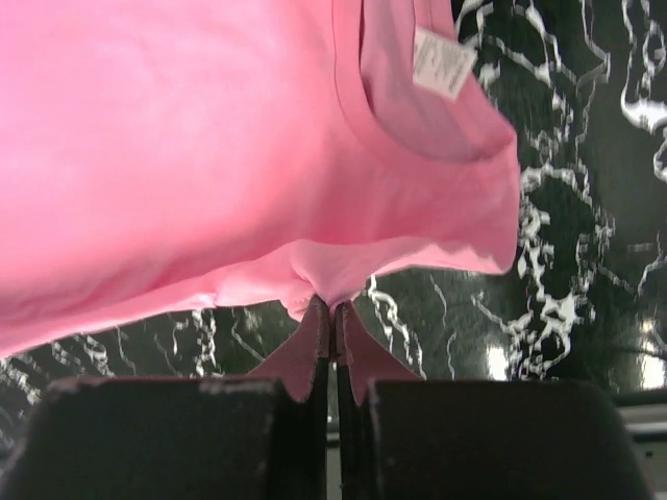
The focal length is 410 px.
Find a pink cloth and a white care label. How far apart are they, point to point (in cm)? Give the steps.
Pink cloth: pixel (204, 153), depth ≈ 32.1 cm
White care label: pixel (443, 63), depth ≈ 26.2 cm
Difference across the image ≈ 17.9 cm
Depth difference = 32.1 - 26.2 = 5.9 cm
Distance = sqrt(difference across the image^2 + depth difference^2) = sqrt(17.9^2 + 5.9^2) = 18.8 cm
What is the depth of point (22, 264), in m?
0.411
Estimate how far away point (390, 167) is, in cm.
29.6
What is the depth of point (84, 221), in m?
0.373
